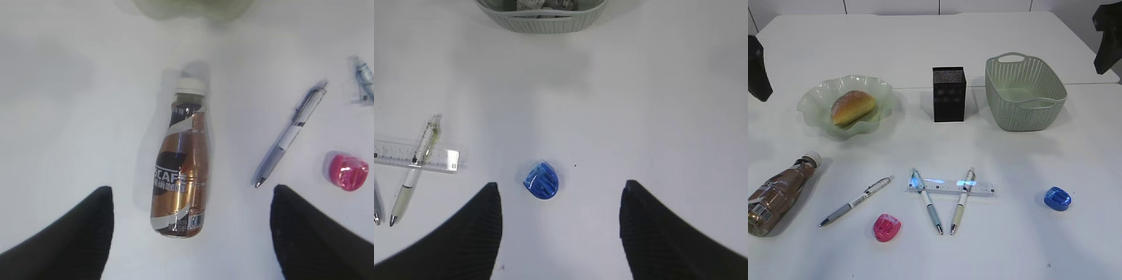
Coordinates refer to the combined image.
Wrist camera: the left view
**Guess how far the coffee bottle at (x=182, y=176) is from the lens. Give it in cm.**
28.2 cm.

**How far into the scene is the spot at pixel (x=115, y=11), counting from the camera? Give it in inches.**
12.5 in.

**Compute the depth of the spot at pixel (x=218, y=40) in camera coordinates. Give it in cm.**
32.7 cm.

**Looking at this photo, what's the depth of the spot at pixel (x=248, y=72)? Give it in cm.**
33.2 cm.

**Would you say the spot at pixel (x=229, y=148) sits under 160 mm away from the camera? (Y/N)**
N.

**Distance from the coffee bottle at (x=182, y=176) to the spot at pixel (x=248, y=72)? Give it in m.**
0.145 m.

